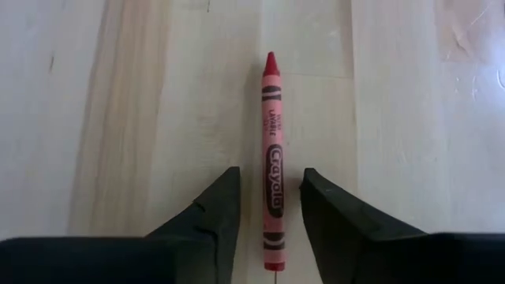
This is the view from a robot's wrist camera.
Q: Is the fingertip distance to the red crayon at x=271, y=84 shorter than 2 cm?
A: no
